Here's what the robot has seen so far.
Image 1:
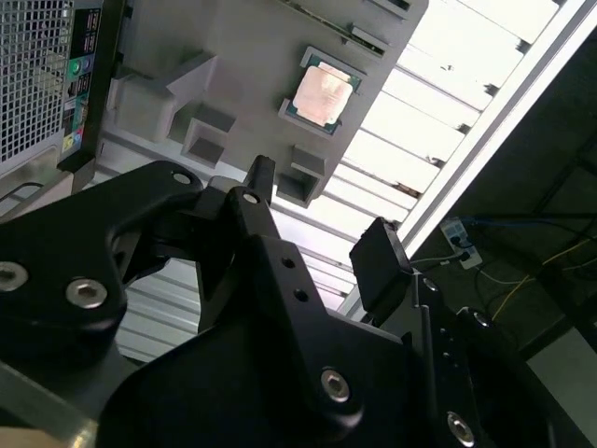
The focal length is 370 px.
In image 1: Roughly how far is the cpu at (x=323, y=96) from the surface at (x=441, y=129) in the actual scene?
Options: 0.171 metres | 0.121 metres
0.121 metres
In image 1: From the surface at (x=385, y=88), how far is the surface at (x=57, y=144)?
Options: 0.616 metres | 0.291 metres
0.291 metres
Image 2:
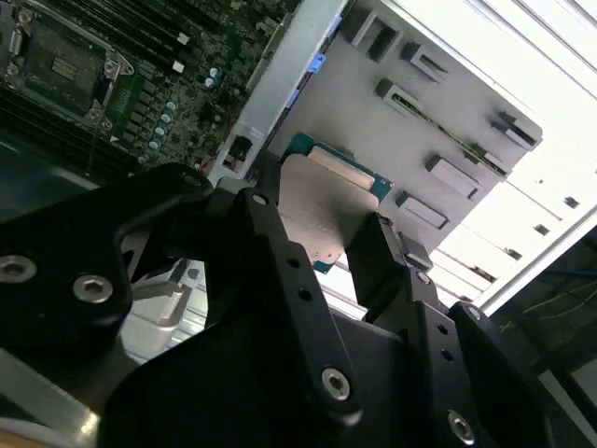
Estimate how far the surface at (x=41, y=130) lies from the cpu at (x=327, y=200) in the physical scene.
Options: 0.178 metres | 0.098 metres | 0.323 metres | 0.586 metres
0.323 metres
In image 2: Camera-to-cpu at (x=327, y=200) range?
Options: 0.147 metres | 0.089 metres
0.147 metres
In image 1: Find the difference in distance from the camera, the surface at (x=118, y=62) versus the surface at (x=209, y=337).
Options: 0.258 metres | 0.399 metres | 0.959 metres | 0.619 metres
0.258 metres
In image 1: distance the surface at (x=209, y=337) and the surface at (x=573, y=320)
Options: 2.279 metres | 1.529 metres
1.529 metres
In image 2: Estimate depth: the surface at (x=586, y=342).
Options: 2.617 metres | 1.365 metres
1.365 metres
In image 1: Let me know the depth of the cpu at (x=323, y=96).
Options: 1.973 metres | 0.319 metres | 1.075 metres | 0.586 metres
0.319 metres
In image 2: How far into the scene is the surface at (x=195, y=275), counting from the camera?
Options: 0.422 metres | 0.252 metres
0.252 metres
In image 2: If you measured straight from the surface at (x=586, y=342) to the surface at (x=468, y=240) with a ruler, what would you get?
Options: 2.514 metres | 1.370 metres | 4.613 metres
1.370 metres
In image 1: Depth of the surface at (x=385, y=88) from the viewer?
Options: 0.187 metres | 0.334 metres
0.334 metres
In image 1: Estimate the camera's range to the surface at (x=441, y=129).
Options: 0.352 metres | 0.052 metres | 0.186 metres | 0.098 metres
0.352 metres
